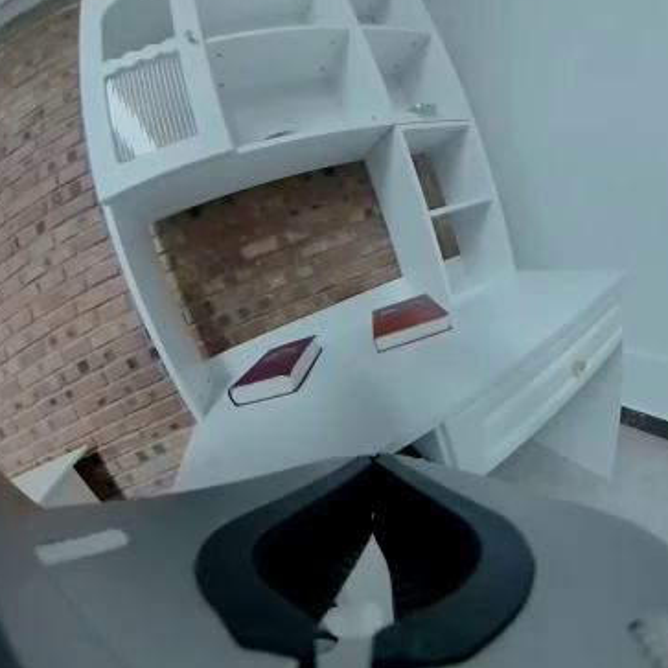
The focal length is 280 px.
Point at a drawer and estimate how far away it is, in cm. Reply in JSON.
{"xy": [484, 433], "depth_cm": 37.5}
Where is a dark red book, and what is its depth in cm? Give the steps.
Position in the image: (414, 319)
Edge pixels: (373, 333), (445, 309)
Size in pixels = √((445 - 373)² + (333 - 309)²) = 76 px
Actual size ≈ 17.0 cm
Distance from the camera = focal length · actual size / size in pixels = 280 · 17.0 / 76 = 62.6 cm
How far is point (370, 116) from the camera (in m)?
0.682
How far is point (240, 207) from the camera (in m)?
0.784
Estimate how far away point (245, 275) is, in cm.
82.0
